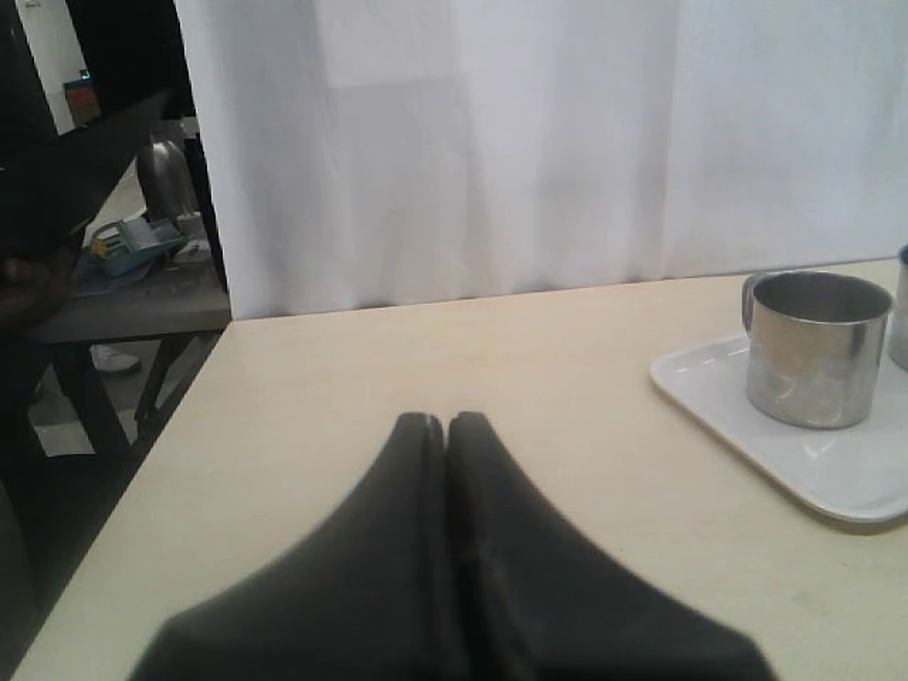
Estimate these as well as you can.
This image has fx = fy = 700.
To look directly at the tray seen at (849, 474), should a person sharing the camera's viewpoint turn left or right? right
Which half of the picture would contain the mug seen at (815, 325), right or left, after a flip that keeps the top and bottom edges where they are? left
